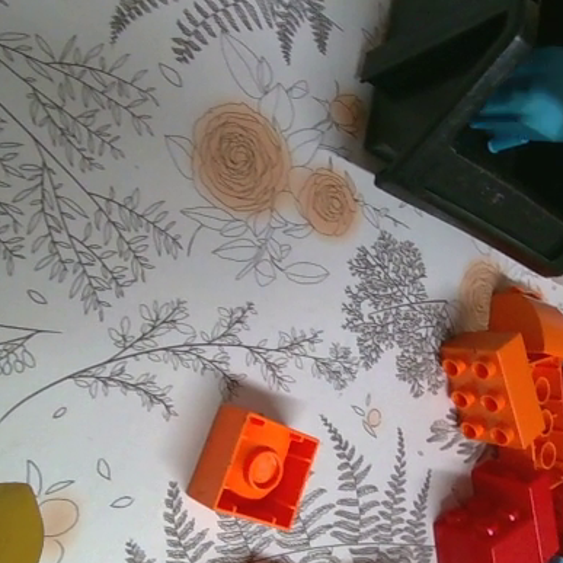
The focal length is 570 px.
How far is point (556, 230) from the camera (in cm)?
24.9
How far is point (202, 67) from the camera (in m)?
0.195
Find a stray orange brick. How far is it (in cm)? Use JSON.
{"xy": [256, 463], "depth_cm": 18.2}
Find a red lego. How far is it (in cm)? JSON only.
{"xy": [485, 540], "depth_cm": 23.6}
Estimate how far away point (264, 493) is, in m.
0.189
